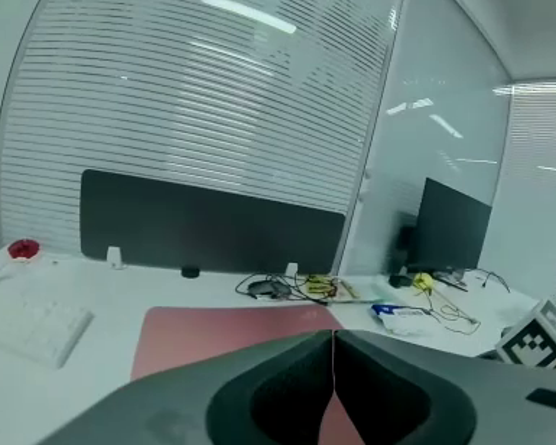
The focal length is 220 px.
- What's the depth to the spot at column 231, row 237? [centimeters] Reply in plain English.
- From the viewpoint of this photo, the spot at column 231, row 237 is 63.7 centimeters away.
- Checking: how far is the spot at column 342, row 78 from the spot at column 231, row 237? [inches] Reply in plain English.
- The spot at column 342, row 78 and the spot at column 231, row 237 sit about 25.0 inches from each other.
